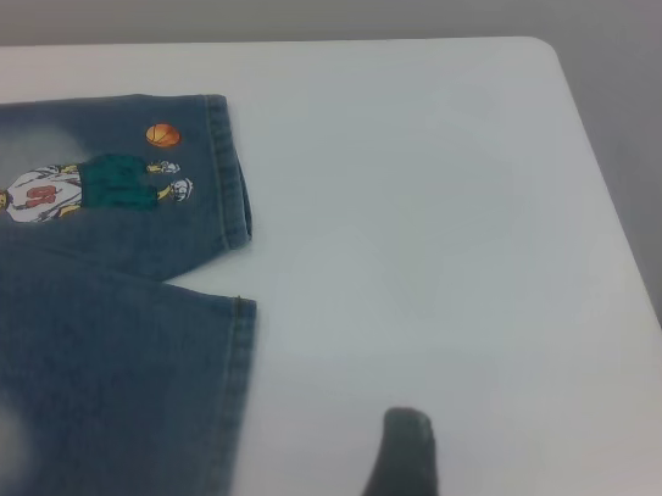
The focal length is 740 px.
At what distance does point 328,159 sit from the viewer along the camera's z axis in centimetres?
64.5

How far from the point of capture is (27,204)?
23.23 inches

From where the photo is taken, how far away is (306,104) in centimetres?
69.2

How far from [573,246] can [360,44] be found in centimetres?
31.1

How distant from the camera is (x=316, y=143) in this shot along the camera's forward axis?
65.9 cm

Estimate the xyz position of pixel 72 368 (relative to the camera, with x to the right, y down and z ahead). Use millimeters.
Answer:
(-173, 81, 501)

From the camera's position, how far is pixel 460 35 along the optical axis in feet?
2.668

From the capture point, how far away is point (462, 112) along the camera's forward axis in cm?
68.3

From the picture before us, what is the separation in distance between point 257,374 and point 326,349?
51 millimetres

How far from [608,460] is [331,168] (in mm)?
317

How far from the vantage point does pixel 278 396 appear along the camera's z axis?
0.499 m

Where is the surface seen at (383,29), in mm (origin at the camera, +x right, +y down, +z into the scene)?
(57, -236, 807)

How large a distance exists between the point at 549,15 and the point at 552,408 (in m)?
0.472

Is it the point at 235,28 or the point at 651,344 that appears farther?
the point at 235,28

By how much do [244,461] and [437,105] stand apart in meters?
0.379

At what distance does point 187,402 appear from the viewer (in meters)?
0.488

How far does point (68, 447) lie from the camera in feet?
1.523

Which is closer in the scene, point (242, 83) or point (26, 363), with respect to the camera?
point (26, 363)

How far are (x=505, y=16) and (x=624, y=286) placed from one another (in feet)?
1.209

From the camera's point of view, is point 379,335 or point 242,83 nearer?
point 379,335

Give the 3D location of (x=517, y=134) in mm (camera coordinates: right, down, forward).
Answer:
(166, -101, 663)
